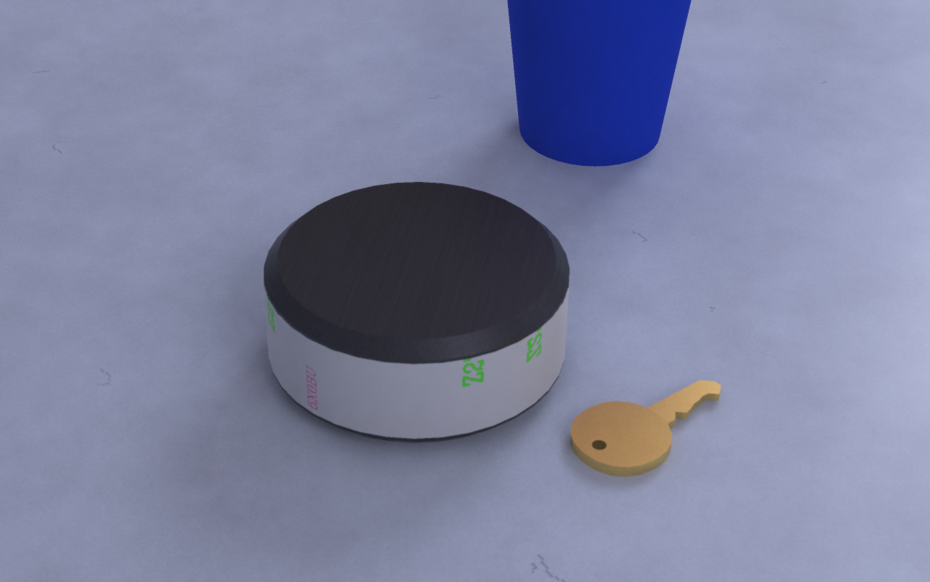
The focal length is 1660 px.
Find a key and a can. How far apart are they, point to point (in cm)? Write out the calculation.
Key: at (634, 431), depth ≈ 44.9 cm
Can: at (416, 311), depth ≈ 43.9 cm
Difference across the image ≈ 6.7 cm
Depth difference = 44.9 − 43.9 = 1.0 cm
Straight-line distance = √(difference across the image² + depth difference²) = √(6.7² + 1.0²) = 6.8 cm
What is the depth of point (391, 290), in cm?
44.6
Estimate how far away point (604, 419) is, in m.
0.453
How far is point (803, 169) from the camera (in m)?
0.569
